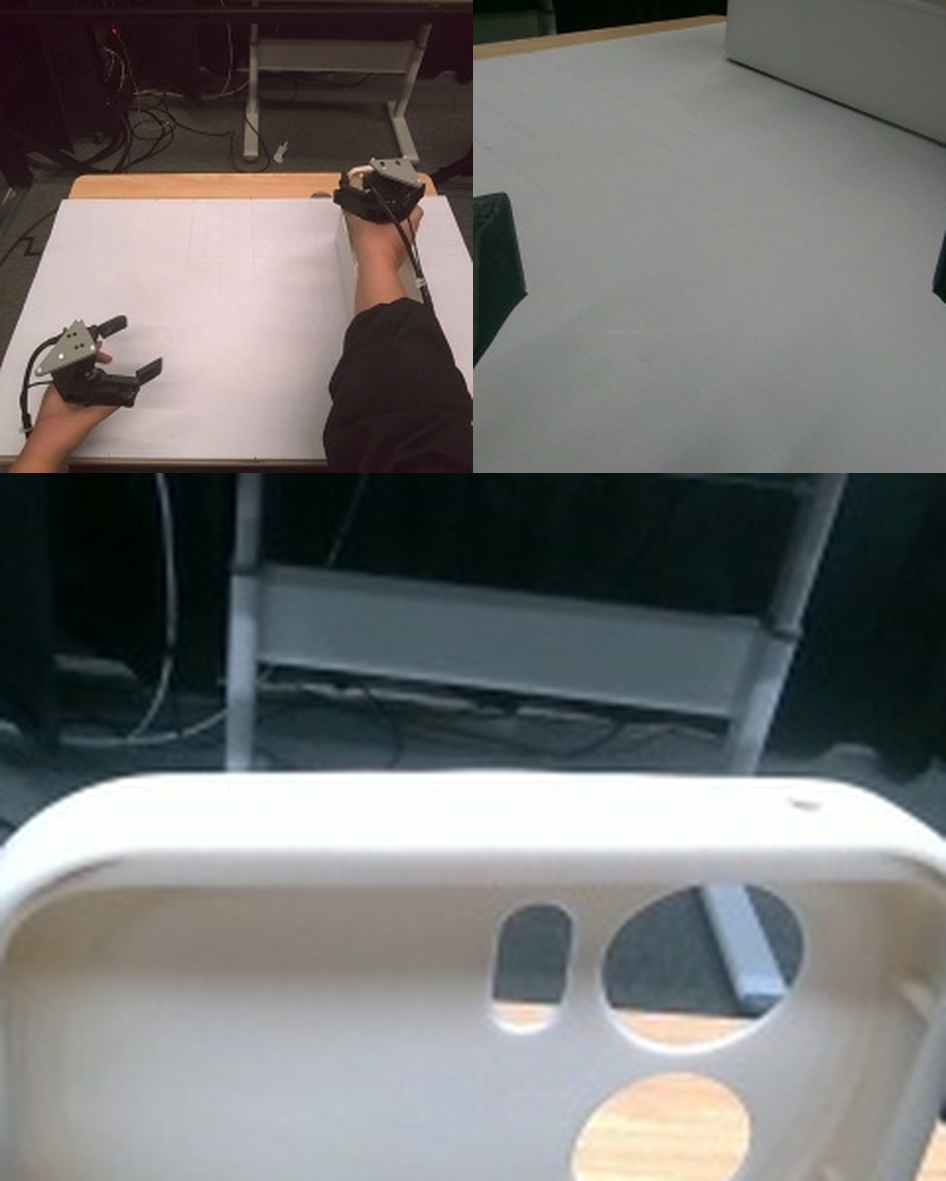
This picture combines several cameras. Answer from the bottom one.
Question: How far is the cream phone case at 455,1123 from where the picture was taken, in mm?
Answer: It's roughly 89 mm from the lens.

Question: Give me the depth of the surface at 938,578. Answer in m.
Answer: Looks like 1.991 m.

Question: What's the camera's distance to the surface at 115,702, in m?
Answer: About 1.867 m.

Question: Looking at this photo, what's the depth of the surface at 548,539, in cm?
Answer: Close to 167.7 cm.

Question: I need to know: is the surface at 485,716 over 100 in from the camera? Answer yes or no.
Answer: no

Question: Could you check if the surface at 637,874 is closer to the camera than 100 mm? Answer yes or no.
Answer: yes

